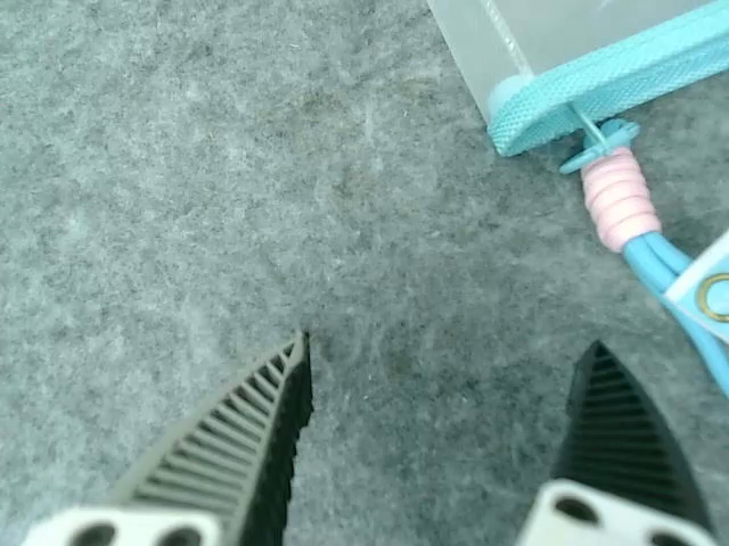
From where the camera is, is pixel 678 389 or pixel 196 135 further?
pixel 196 135

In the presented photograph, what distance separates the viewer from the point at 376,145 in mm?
167

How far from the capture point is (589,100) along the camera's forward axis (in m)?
0.14

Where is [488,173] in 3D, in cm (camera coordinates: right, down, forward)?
(3.9, -3.2, 15.9)

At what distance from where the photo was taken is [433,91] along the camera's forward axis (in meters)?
0.17

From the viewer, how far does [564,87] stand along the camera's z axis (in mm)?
138

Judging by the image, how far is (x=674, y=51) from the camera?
0.13 m

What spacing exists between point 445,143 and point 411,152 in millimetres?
11

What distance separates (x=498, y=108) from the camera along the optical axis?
0.16 metres

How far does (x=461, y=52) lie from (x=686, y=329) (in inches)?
4.26

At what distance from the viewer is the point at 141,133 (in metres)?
0.18

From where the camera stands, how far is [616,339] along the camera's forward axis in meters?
0.14

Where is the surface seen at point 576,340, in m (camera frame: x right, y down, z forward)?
(0.060, 0.018, 0.143)

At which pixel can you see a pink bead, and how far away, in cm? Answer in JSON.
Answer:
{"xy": [615, 195], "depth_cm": 14.6}

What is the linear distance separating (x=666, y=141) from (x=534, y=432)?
3.68 inches

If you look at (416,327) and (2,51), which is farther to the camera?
(2,51)

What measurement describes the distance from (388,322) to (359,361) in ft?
0.05

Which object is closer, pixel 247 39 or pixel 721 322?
pixel 721 322
